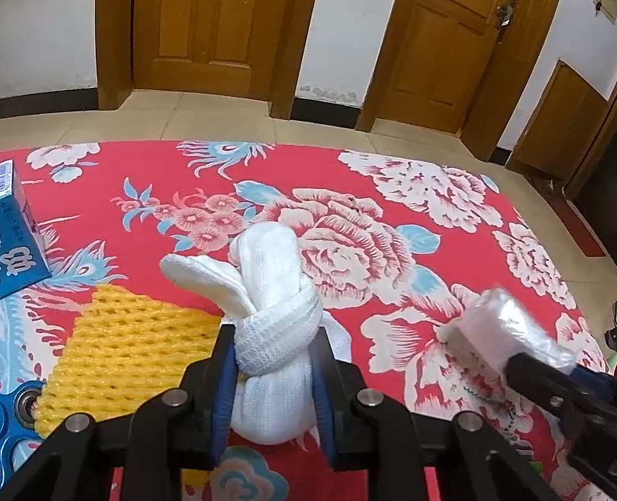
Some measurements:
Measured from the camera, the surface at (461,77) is 1.752 meters away.
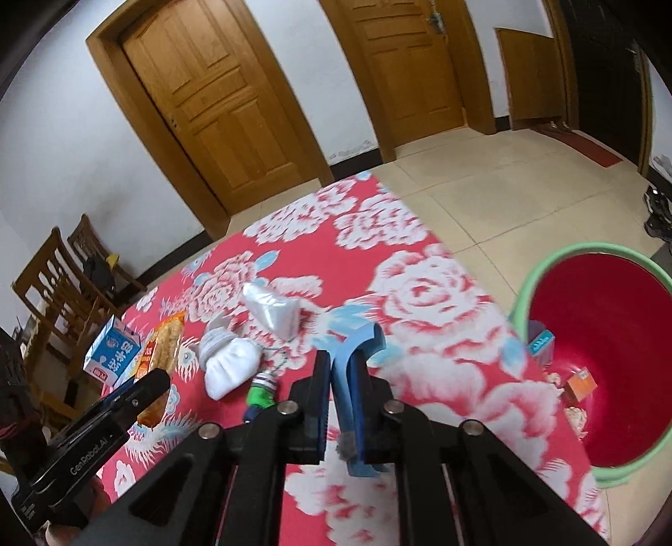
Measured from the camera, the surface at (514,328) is 0.149 meters away.
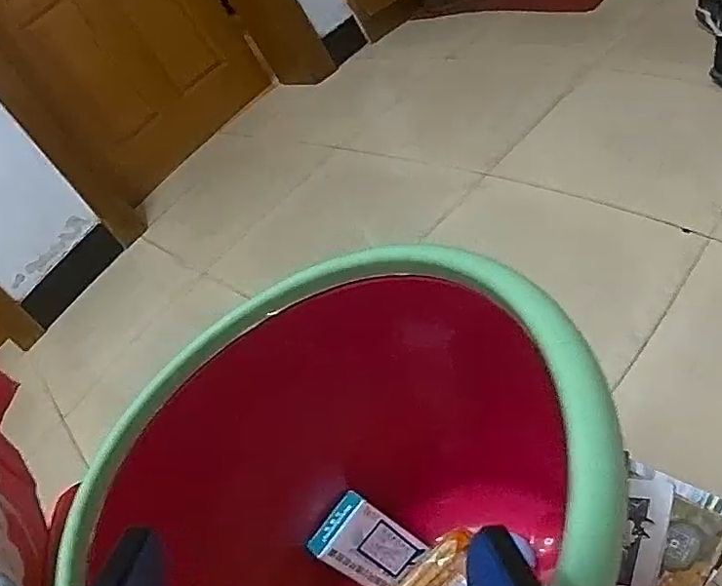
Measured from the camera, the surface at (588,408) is 0.164 meters away.
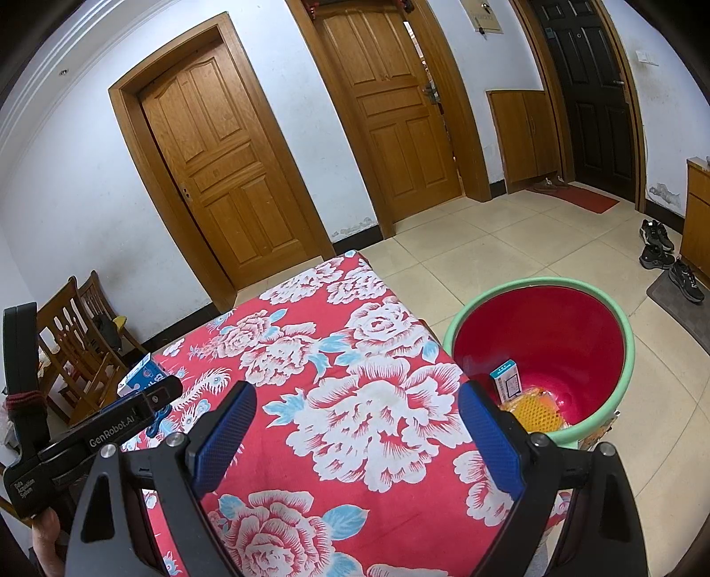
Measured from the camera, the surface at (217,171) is 1.599 meters away.
